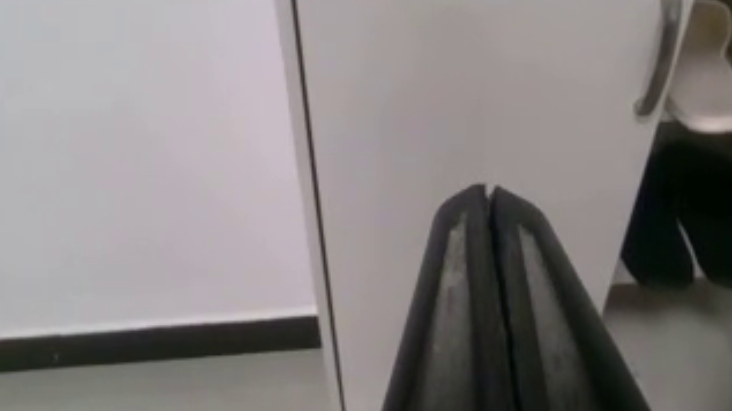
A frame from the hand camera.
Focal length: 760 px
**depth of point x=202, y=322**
The depth is 1.166 m.

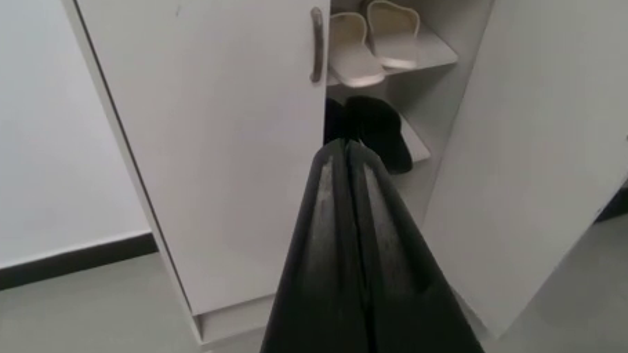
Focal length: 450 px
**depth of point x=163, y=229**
The depth is 0.679 m.

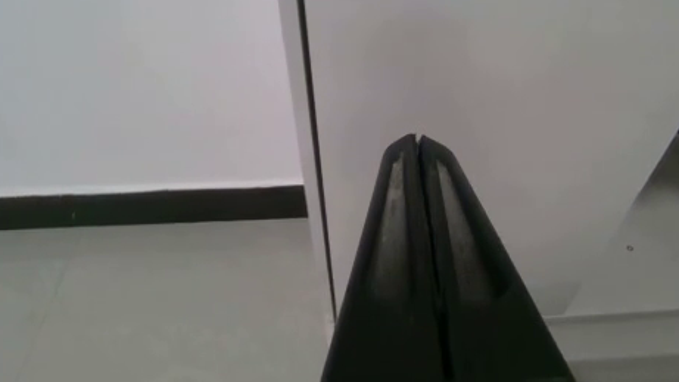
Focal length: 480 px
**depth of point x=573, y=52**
The depth is 0.266 m.

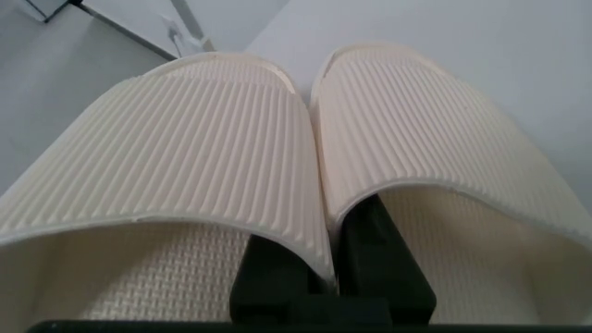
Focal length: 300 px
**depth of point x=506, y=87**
The depth is 0.223 m.

